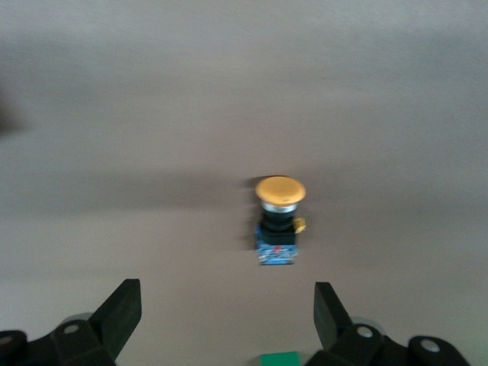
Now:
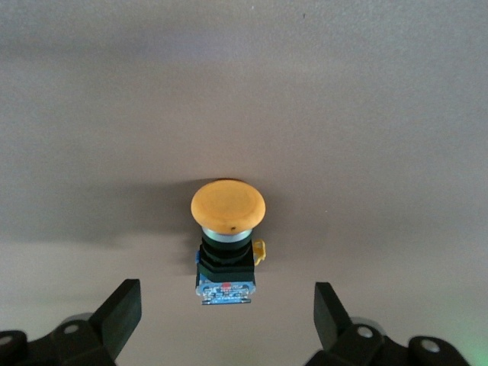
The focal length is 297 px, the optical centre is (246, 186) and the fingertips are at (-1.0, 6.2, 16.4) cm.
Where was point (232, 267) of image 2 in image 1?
[281, 233]
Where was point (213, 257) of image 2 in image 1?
[269, 225]
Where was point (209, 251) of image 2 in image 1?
[266, 220]
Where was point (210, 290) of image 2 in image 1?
[266, 251]
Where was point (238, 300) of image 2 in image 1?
[284, 262]
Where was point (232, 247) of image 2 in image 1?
[282, 216]
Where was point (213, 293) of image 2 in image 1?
[268, 255]
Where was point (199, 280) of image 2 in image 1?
[258, 243]
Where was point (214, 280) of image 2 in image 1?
[269, 243]
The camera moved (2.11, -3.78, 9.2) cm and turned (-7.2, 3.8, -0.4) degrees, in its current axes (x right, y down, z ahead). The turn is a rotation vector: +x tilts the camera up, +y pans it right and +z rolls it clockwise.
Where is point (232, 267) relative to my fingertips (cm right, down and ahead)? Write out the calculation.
Same point in image 1: (281, 233)
Lens distortion: small
With the camera's turn undone = (281, 233) rotated by (7.2, -3.8, 0.4) degrees = (261, 195)
Disparity in y = 195 − 267 = -72 px
Pixels from centre = 195 − 186 = 9 px
Depth = (focal length × move down − pixels from centre × move ahead) / disparity = (297 × (-3.78) − 9 × 9.2) / (-72) = (-1122.66 − 82.8) / (-72) = -1205.46 / (-72) = 16.7 cm
Right of the camera = (x − centre x) × depth / focal length = (232 − 246) × 16.7 / 297 = -0.8 cm
Down from the camera = (y − centre y) × depth / focal length = (267 − 186) × 16.7 / 297 = 4.6 cm
Offset = (right, down, depth) − fingertips = (-0.8, 4.6, 16.7) − (-1.0, 6.2, 16.4) = (0.2, -1.6, 0.3) cm
Would the fingertips close on that exact spot? maybe
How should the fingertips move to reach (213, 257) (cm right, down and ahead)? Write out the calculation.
Same point in image 1: (269, 225)
Lens distortion: small
With the camera's turn undone = (269, 225) rotated by (7.2, -3.8, 0.4) degrees = (249, 187)
Disparity in y = 187 − 257 = -70 px
Pixels from centre = 187 − 186 = 1 px
Depth = (focal length × move down − pixels from centre × move ahead) / disparity = (297 × (-3.78) − 1 × 9.2) / (-70) = (-1122.66 − 9.2) / (-70) = -1131.86 / (-70) = 16.2 cm
Right of the camera = (x − centre x) × depth / focal length = (213 − 246) × 16.2 / 297 = -1.8 cm
Down from the camera = (y − centre y) × depth / focal length = (257 − 186) × 16.2 / 297 = 3.9 cm
Offset = (right, down, depth) − fingertips = (-1.8, 3.9, 16.2) − (-1.0, 6.2, 16.4) = (-0.8, -2.3, -0.2) cm
Would the fingertips close on that exact spot? no
